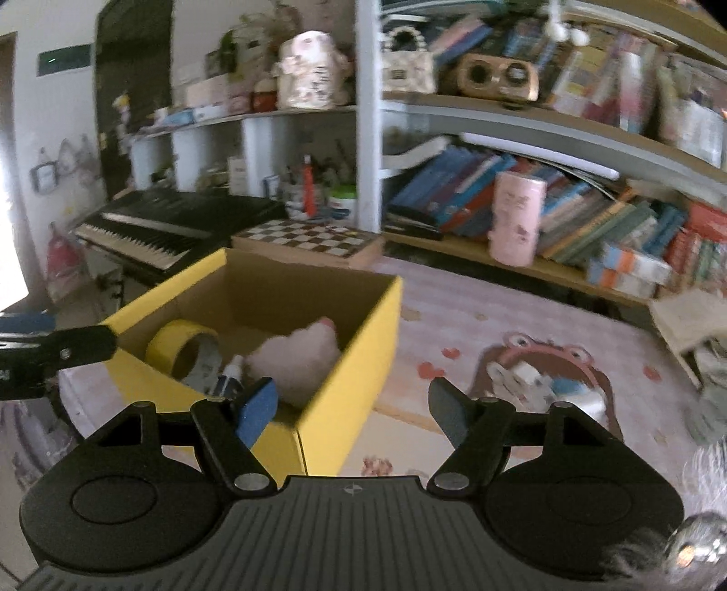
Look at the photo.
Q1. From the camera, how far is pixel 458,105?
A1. About 52.2 centimeters

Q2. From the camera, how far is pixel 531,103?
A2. About 45.6 centimeters

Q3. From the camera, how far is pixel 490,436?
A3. About 7.1 centimeters

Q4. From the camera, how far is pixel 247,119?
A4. About 81.7 centimeters

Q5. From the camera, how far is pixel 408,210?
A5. About 71.1 centimeters

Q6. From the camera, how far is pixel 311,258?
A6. About 60.6 centimeters

